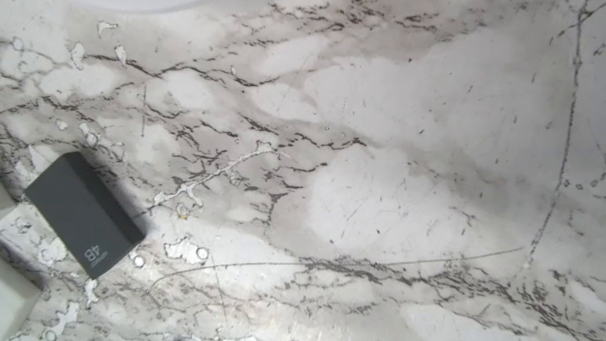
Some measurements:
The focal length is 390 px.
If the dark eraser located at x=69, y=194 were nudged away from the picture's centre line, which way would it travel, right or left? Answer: left
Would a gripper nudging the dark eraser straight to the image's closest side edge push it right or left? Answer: left
